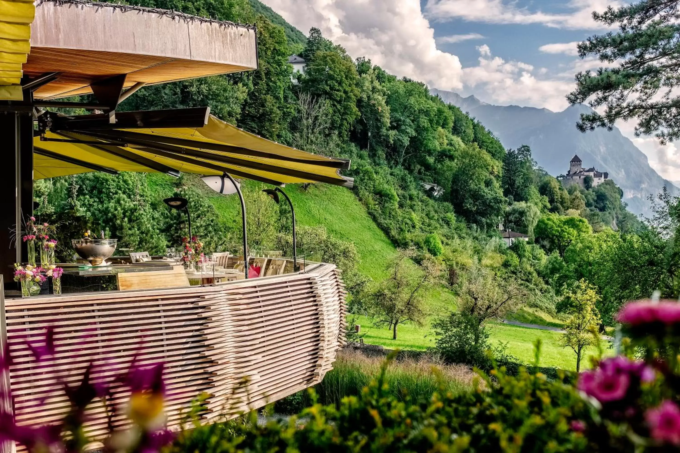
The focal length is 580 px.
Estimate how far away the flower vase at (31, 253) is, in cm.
550.4
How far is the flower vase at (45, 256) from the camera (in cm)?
563.3
